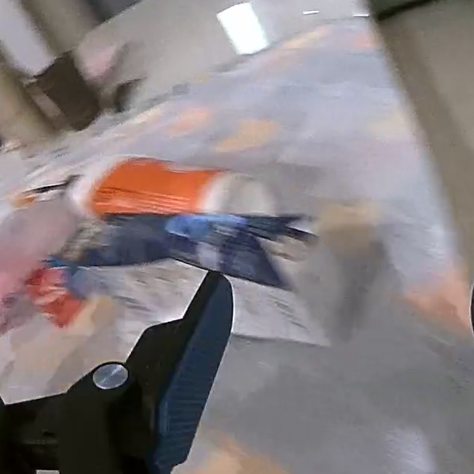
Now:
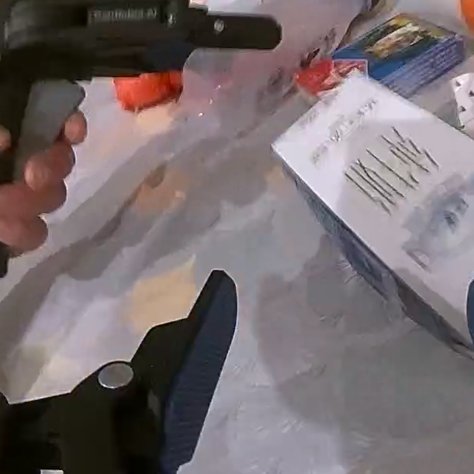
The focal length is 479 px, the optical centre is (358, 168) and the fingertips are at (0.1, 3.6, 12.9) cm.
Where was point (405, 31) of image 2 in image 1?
[90, 233]
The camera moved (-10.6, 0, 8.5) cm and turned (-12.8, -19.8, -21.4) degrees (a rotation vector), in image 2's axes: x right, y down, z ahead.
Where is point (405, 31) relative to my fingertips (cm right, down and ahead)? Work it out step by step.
In image 1: (90, 233)
Lens distortion: too large to triangulate
Depth ≈ 29.1 cm
Right of the camera ≈ 3.0 cm
Down from the camera ≈ -8.6 cm
From the fingertips = (right, down, depth) - fingertips = (3.0, -8.6, 29.1) - (0.1, 3.6, 12.9) = (2.9, -12.2, 16.2) cm
Between the fingers? no
